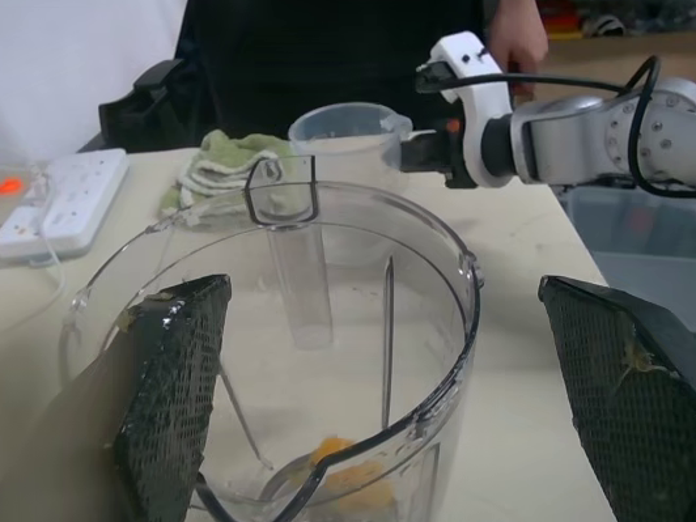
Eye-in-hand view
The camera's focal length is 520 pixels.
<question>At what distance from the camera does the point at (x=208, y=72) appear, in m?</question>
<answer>About 0.812 m</answer>
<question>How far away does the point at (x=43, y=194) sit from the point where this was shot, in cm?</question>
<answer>About 54.6 cm</answer>
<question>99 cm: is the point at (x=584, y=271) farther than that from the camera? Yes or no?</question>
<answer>No</answer>
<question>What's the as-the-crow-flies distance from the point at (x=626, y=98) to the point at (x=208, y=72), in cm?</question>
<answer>About 66.3 cm</answer>
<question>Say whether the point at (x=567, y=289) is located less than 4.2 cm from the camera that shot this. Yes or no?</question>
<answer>No</answer>
